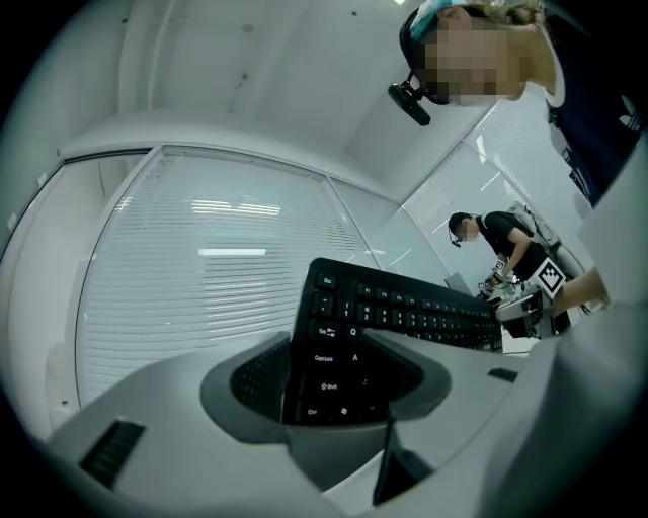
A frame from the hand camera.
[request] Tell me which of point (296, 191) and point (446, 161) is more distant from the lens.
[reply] point (446, 161)
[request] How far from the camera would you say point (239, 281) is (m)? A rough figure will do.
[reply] 0.44 m
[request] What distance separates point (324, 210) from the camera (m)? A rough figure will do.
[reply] 0.91 m
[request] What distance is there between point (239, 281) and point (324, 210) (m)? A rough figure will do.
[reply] 0.65 m
